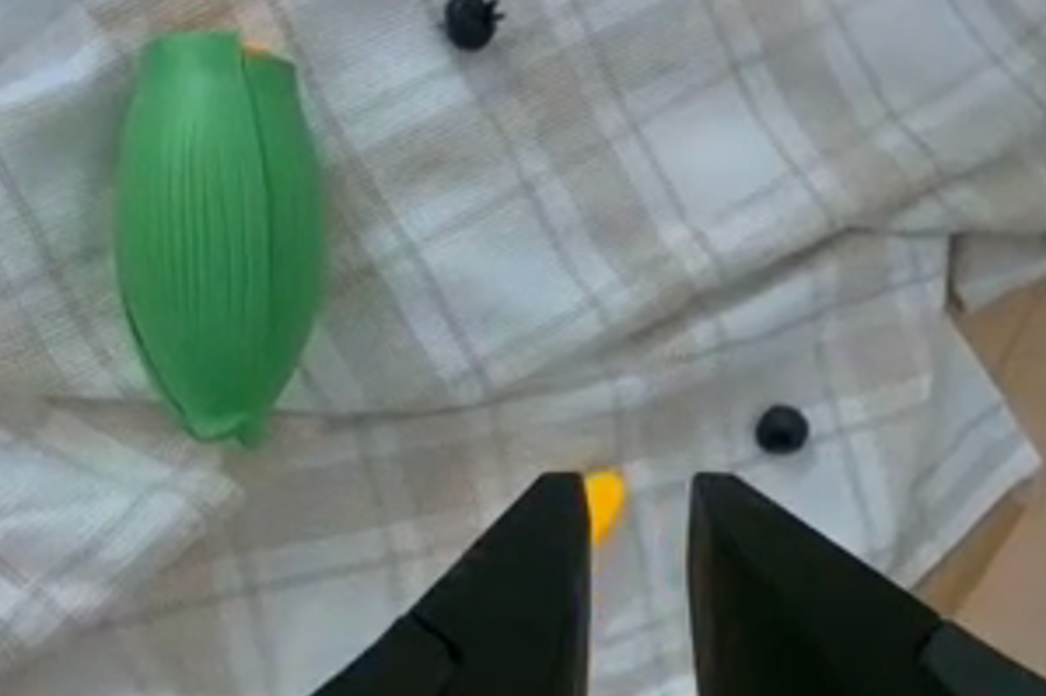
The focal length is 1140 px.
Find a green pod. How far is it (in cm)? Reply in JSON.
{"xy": [222, 232], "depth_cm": 23.9}
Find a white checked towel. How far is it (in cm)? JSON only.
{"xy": [673, 204], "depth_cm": 32.6}
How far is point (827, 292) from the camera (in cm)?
35.1
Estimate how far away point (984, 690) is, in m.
0.065
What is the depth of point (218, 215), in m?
0.239
